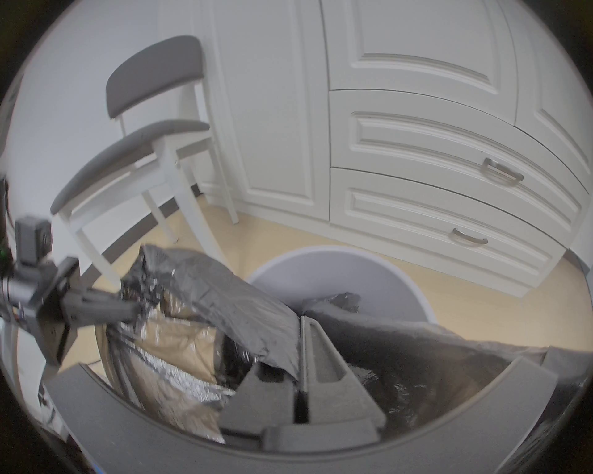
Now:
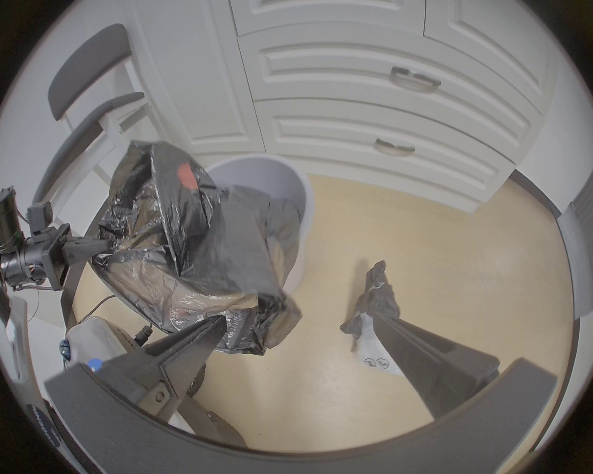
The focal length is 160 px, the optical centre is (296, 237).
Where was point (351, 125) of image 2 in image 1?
[430, 211]
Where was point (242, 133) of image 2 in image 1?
[308, 196]
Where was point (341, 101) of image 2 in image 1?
[427, 186]
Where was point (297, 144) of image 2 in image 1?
[367, 221]
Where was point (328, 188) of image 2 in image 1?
hidden
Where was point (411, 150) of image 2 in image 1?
[483, 242]
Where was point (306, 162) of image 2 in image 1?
[371, 239]
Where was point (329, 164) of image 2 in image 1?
[395, 245]
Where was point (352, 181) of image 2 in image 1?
[415, 265]
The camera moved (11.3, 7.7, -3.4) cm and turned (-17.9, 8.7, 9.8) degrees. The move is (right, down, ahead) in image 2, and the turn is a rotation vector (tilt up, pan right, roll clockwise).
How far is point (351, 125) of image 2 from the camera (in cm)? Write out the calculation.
Match in image 1: (430, 211)
Lens distortion: too large to triangulate
Estimated depth ≈ 35.1 cm
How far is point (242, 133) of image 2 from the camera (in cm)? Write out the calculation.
Match in image 1: (308, 196)
Lens distortion: too large to triangulate
Estimated depth ≈ 46.3 cm
